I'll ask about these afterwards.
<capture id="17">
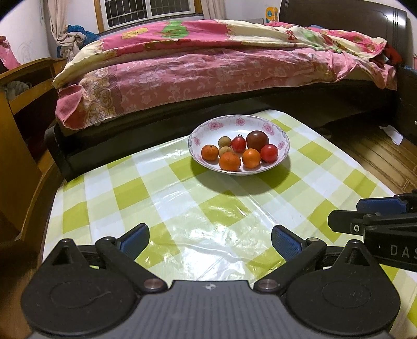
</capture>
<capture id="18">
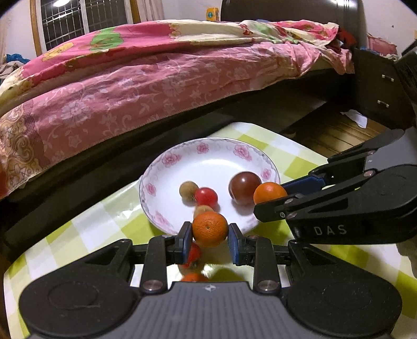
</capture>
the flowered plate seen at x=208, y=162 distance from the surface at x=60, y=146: 22.7 cm
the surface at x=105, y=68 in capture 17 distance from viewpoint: 30.6 cm
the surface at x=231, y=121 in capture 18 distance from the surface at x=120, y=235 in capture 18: 30.1 cm
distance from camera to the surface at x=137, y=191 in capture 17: 30.3 cm
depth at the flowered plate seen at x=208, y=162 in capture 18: 30.5 cm
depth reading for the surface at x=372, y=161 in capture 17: 68.2 cm
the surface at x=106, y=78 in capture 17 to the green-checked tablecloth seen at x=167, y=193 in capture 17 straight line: 26.0 cm
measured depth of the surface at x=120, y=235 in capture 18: 22.2 cm
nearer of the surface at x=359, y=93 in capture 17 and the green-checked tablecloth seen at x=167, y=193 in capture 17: the green-checked tablecloth seen at x=167, y=193 in capture 17
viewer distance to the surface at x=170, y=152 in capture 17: 36.7 cm
